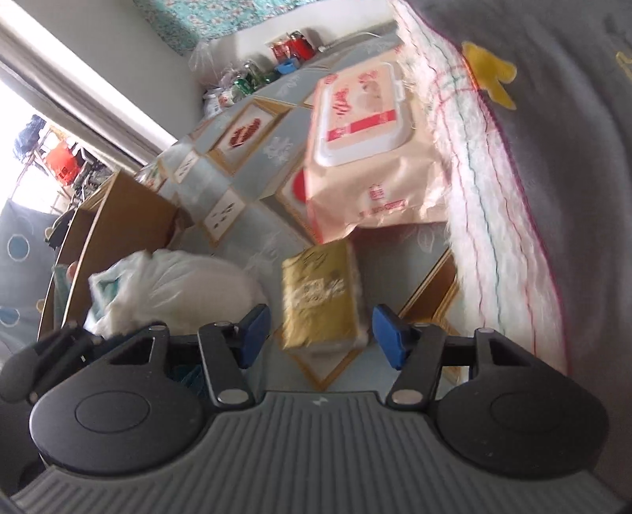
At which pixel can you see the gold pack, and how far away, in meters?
(320, 300), 0.202 meters

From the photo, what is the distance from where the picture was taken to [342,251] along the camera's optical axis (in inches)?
8.38

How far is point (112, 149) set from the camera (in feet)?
4.769

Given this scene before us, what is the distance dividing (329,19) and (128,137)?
4.540 ft

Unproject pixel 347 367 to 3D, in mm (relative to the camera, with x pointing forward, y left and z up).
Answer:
(197, -19, -90)

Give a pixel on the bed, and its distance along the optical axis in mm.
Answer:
(510, 237), 120 mm

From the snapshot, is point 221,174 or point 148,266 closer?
point 148,266

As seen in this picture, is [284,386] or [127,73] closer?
[284,386]

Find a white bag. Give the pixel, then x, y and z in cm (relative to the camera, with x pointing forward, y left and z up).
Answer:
(178, 284), at (24.0, 12.6, -4.0)

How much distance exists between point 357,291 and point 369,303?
0.017m

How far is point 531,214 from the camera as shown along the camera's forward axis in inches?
4.55

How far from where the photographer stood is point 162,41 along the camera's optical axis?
1.426 m

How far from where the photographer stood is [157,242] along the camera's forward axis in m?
0.402

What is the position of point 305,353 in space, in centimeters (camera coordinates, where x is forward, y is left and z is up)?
(21.9, 1.2, -8.8)

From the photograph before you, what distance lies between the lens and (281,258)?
0.275 m

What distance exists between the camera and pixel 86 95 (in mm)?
1146

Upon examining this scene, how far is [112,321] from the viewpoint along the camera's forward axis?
207mm

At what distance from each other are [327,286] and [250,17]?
1.813 meters

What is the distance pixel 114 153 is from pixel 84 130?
0.270 m

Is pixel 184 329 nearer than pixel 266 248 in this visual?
Yes
